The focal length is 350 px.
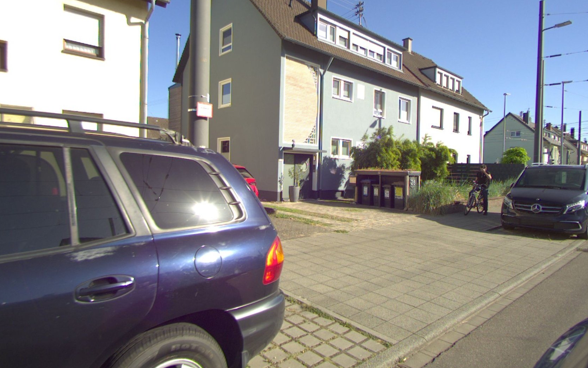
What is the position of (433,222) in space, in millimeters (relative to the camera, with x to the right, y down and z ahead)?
(3969, 1051, 10195)

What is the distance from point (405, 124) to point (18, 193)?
2203 cm

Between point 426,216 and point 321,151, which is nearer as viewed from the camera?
point 426,216

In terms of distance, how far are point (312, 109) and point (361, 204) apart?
4789 mm

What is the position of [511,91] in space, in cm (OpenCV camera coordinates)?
(2042, -832, 3340)

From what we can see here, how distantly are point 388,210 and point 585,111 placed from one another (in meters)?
59.5

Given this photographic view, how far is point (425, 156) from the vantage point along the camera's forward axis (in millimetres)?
19912

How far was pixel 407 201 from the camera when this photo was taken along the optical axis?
13.1 metres

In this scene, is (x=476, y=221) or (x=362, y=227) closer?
(x=362, y=227)

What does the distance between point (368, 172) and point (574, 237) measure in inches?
280

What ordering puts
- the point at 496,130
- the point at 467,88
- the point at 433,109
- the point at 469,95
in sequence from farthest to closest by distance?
1. the point at 496,130
2. the point at 467,88
3. the point at 469,95
4. the point at 433,109

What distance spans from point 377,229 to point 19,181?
8051 mm

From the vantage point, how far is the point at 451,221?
34.1ft

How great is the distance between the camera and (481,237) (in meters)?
8.35

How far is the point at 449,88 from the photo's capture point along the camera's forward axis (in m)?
25.4

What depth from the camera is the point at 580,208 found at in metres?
8.73

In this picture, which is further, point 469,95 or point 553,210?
point 469,95

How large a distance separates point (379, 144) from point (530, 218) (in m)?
7.58

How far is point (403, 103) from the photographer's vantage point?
21.7 m

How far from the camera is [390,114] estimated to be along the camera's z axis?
20.5 m

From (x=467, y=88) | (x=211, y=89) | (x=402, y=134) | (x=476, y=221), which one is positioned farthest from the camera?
(x=467, y=88)

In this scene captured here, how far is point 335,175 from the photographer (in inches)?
685

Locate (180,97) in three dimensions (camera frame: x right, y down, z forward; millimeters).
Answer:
(-7121, -5253, 21577)
